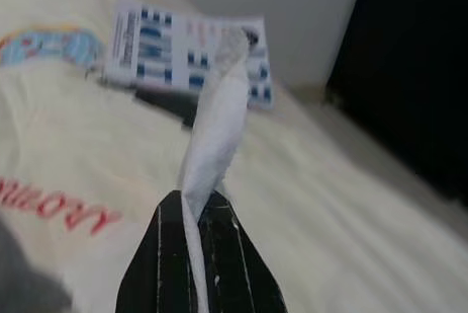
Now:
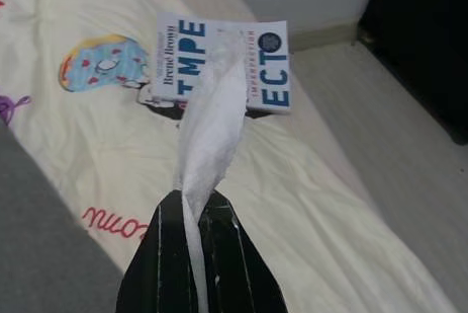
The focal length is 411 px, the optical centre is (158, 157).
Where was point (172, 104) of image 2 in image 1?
[128, 85]
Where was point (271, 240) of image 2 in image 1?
[262, 222]
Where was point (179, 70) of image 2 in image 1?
[139, 54]
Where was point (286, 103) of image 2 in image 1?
[267, 100]
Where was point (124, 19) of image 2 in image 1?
[80, 14]
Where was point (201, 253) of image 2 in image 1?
on the gripper
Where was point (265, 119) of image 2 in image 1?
hidden
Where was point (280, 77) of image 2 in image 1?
[259, 73]
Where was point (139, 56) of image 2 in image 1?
[94, 44]
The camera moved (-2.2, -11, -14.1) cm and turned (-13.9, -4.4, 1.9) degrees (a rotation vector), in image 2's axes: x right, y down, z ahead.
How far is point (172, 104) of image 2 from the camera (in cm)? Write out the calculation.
In image 1: (128, 85)
Lens distortion: small
Without the rotation = (128, 85) rotated by (13.9, 4.4, -1.9) degrees = (154, -24)
Parallax in y = -24 - 104 = -128 px
Pixels from centre = -24 - 157 = -181 px
Depth = (focal length · move down - pixels from centre · move ahead) / parallax = (411 · (-11) - (-181) · (-14.1)) / (-128) = (-4521 - 2552.1) / (-128) = -7073.1 / (-128) = 55.3 cm
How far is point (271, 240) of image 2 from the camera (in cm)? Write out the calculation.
In image 1: (262, 222)
Lens distortion: small
Without the rotation = (262, 222) rotated by (13.9, 4.4, -1.9) degrees = (296, 118)
Parallax in y = 118 - 240 = -122 px
Pixels from centre = 118 - 157 = -39 px
Depth = (focal length · move down - pixels from centre · move ahead) / parallax = (411 · (-11) - (-39) · (-14.1)) / (-122) = (-4521 - 549.9) / (-122) = -5070.9 / (-122) = 41.6 cm
